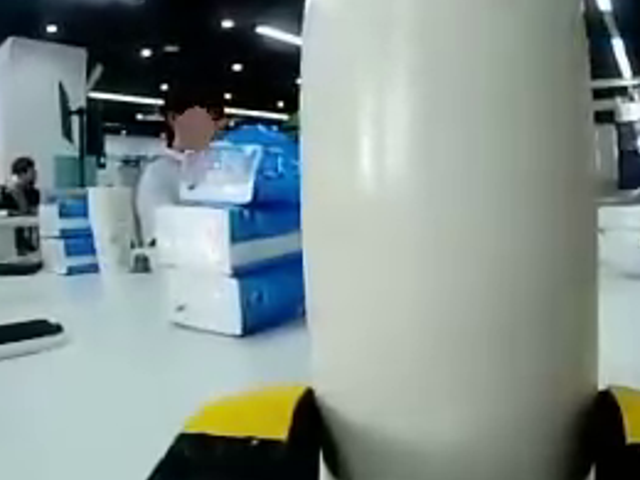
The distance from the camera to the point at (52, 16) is 497.3 centimeters.
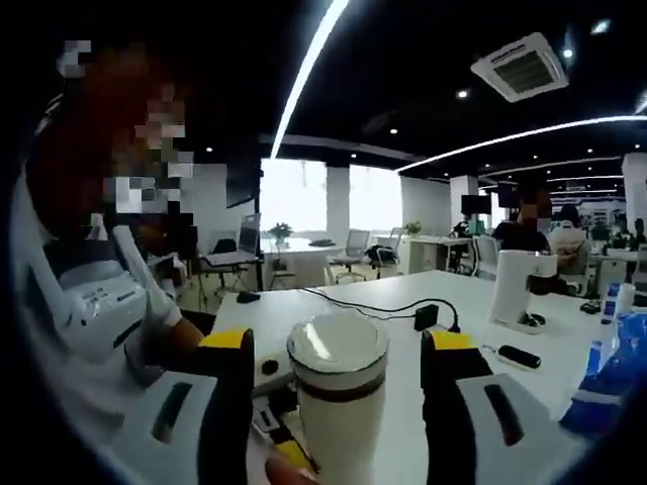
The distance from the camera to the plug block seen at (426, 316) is 51.8 centimeters.
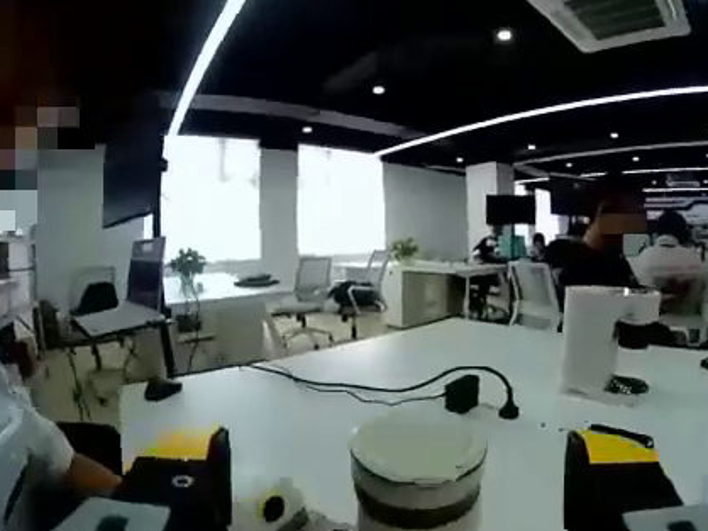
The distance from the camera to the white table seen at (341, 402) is 67.6 centimeters.
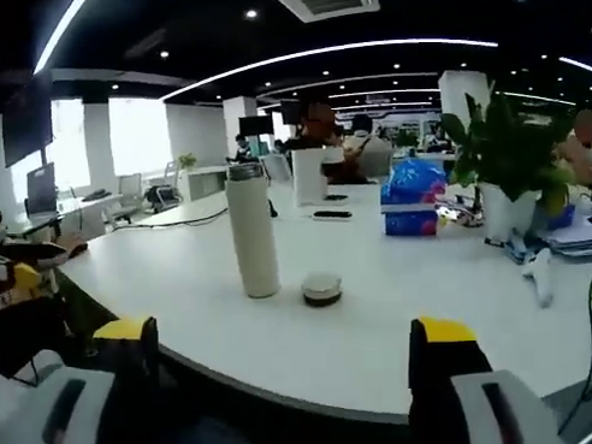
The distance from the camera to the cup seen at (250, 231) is 37.4 centimeters.
